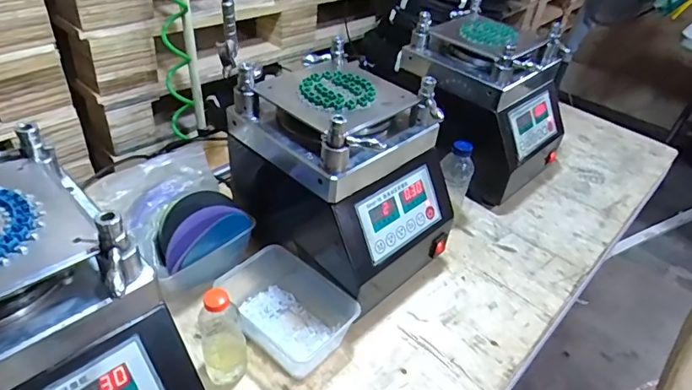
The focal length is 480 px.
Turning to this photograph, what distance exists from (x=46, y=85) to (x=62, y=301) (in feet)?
2.015

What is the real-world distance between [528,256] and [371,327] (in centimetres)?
33.0

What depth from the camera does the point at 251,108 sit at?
65.1 centimetres

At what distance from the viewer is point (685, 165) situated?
2.208 meters

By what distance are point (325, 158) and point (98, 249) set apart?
0.261 meters

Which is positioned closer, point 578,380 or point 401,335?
point 401,335

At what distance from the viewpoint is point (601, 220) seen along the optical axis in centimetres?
92.3

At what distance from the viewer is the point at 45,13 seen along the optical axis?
78.4cm

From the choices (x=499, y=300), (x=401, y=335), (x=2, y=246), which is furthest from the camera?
(x=499, y=300)

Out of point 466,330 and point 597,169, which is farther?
point 597,169

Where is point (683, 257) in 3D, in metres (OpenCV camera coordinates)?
(1.454, 0.268, 2.051)

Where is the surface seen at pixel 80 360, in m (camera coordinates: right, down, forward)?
(-0.223, 0.140, 0.400)

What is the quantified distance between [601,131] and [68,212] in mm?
1158

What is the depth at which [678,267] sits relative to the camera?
2.011 m

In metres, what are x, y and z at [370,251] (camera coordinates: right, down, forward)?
(0.031, 0.074, 0.619)

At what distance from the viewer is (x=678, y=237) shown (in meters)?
2.099

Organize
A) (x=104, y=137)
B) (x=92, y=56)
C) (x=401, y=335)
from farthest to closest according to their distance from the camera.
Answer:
1. (x=104, y=137)
2. (x=92, y=56)
3. (x=401, y=335)

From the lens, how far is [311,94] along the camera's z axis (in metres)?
0.628

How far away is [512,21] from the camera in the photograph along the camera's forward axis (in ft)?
6.613

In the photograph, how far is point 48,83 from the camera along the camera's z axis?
0.846m

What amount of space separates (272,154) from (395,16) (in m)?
0.721

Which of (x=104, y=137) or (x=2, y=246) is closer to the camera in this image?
(x=2, y=246)

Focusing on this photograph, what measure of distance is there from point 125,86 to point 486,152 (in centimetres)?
70.4
